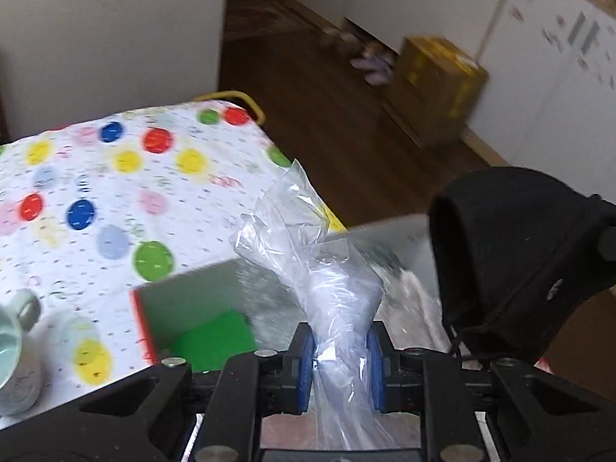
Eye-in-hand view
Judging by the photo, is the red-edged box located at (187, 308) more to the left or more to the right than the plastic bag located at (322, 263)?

left

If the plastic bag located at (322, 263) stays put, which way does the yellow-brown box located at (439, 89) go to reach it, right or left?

left

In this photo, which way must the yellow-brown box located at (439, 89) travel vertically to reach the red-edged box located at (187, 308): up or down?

down

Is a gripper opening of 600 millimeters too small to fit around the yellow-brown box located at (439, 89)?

no

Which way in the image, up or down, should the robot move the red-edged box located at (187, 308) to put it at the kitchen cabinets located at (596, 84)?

up

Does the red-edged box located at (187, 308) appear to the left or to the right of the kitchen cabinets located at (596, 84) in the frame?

left

